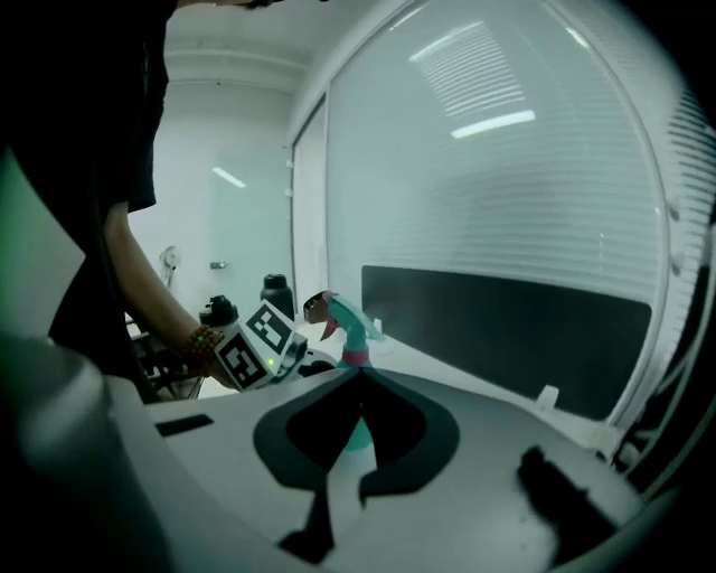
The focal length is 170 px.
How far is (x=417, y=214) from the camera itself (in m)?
0.49

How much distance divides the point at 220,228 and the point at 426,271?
2.08 meters

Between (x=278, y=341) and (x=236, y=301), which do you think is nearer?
(x=278, y=341)

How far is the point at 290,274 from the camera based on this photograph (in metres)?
1.88

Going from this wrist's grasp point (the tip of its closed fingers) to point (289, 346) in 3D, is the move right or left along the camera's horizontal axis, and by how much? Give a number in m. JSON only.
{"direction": "left", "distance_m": 0.086}

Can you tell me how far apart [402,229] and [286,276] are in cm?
164.9

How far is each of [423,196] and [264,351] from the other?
54.9cm

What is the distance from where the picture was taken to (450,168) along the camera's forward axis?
38.1cm

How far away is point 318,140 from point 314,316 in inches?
71.10

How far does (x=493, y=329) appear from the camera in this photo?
30.9 cm

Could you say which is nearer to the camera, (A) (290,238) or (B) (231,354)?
(B) (231,354)

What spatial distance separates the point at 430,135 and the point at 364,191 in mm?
351

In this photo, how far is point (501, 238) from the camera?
0.32 m

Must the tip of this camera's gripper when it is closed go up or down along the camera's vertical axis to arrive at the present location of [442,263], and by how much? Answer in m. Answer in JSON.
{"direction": "up", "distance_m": 0.119}

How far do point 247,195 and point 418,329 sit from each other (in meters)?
2.13

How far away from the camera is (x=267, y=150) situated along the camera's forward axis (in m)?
1.55

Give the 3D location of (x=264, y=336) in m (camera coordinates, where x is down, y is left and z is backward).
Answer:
(0.055, 0.105, -0.166)

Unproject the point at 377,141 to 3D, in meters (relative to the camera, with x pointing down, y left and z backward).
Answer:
(-0.604, -0.072, -0.572)

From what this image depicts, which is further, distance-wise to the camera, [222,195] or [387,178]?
[222,195]

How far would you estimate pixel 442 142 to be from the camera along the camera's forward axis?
377mm

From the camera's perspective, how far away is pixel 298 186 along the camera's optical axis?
174.1cm

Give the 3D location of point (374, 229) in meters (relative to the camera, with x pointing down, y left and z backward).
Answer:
(-0.229, -0.056, -0.660)

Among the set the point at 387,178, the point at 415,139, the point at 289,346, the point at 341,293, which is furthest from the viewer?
the point at 341,293

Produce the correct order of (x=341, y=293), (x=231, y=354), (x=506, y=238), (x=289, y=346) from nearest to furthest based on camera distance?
1. (x=231, y=354)
2. (x=289, y=346)
3. (x=506, y=238)
4. (x=341, y=293)

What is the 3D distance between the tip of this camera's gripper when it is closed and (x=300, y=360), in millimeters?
142

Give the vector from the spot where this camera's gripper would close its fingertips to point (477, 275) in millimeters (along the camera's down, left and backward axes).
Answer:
(-77, -267, -225)

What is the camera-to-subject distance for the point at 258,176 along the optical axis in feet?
5.14
